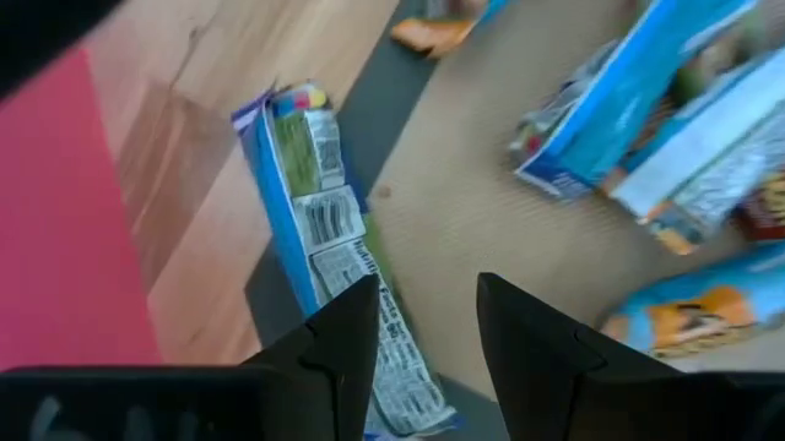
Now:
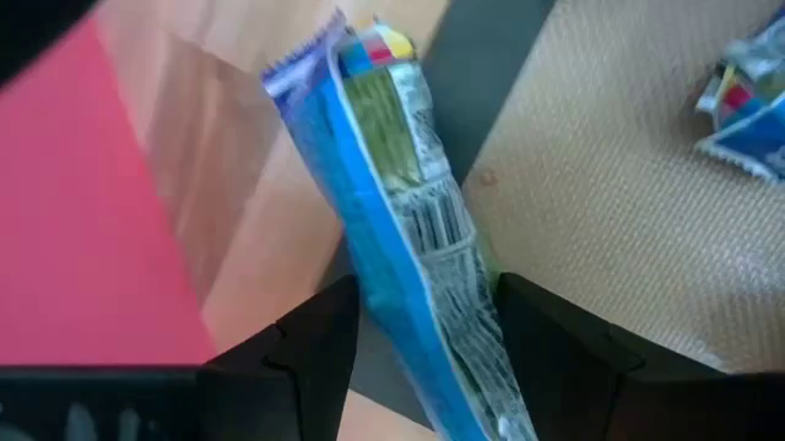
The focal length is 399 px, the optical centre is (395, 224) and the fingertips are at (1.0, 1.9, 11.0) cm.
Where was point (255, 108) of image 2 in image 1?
[212, 134]
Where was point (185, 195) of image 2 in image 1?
[145, 198]
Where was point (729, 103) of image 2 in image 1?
[530, 147]
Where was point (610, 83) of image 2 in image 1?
[463, 135]
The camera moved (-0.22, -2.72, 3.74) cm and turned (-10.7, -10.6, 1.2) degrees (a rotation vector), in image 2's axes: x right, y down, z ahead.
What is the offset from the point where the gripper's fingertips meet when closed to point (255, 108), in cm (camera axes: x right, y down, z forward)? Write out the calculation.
Same point in image 1: (212, 134)
Lens distortion: small
Corrected for the turn = (212, 134) rotated by (10.7, 10.6, -1.2) degrees = (285, 63)
Parallax in y = 63 − 108 = -45 px
Pixels from centre = 63 − 224 = -161 px
Depth = (focal length × move down − pixels from centre × move ahead) ÷ parallax = (399 × (-2.72) − (-161) × 3.74) ÷ (-45) = (-1085.28 − (-602.14)) ÷ (-45) = -483.14 ÷ (-45) = 10.7 cm
Right of the camera = (x − centre x) × depth ÷ focal length = (255 − 395) × 10.7 ÷ 399 = -3.8 cm
Down from the camera = (y − centre y) × depth ÷ focal length = (108 − 224) × 10.7 ÷ 399 = -3.1 cm
Offset = (right, down, depth) − fingertips = (-3.8, -3.1, 10.7) − (1.0, 1.9, 11.0) = (-4.8, -5.0, -0.3) cm
Would the fingertips close on that exact spot? no
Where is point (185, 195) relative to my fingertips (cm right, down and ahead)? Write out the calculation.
Same point in image 1: (145, 198)
Lens distortion: small
Corrected for the turn = (145, 198) rotated by (10.7, 10.6, -1.2) degrees = (232, 131)
Parallax in y = 131 − 195 = -64 px
Pixels from centre = 131 − 224 = -93 px
Depth = (focal length × move down − pixels from centre × move ahead) ÷ parallax = (399 × (-2.72) − (-93) × 3.74) ÷ (-64) = (-1085.28 − (-347.82)) ÷ (-64) = -737.46 ÷ (-64) = 11.5 cm
Right of the camera = (x − centre x) × depth ÷ focal length = (185 − 395) × 11.5 ÷ 399 = -6.1 cm
Down from the camera = (y − centre y) × depth ÷ focal length = (195 − 224) × 11.5 ÷ 399 = -0.8 cm
Offset = (right, down, depth) − fingertips = (-6.1, -0.8, 11.5) − (1.0, 1.9, 11.0) = (-7.1, -2.7, 0.5) cm
Would the fingertips close on that exact spot? no
